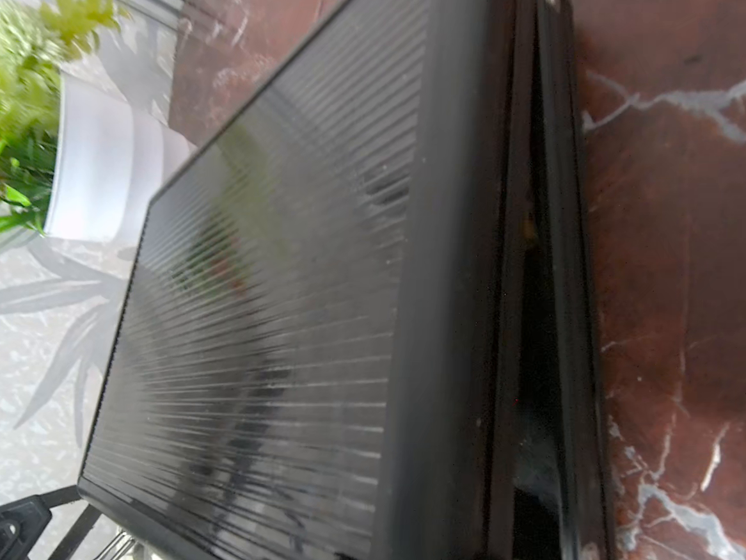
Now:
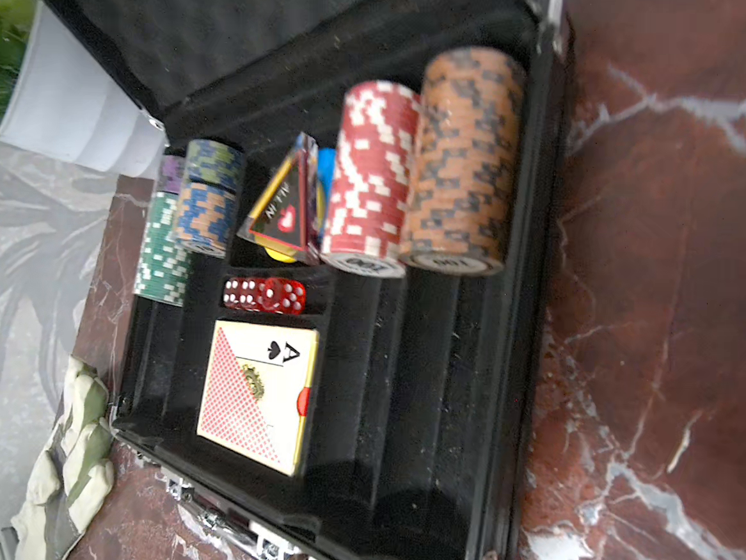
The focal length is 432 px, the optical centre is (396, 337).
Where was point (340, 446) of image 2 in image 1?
hidden
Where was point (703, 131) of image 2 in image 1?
[692, 125]
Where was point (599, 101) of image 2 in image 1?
[581, 108]
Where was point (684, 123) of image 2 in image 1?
[671, 120]
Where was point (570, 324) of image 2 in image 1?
hidden
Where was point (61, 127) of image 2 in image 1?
[96, 215]
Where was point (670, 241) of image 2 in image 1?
[672, 246]
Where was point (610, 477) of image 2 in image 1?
[642, 500]
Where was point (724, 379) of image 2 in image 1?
out of view
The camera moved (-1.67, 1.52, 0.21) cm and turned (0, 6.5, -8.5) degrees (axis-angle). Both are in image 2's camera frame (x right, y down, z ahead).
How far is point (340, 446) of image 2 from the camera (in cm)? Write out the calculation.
Same point in image 1: hidden, so can't triangulate
Depth by eye ≈ 20.4 cm
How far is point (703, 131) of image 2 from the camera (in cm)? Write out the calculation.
Same point in image 1: (692, 125)
Lens distortion: small, but non-square pixels can throw off triangulation
Depth by eye ≈ 14.4 cm
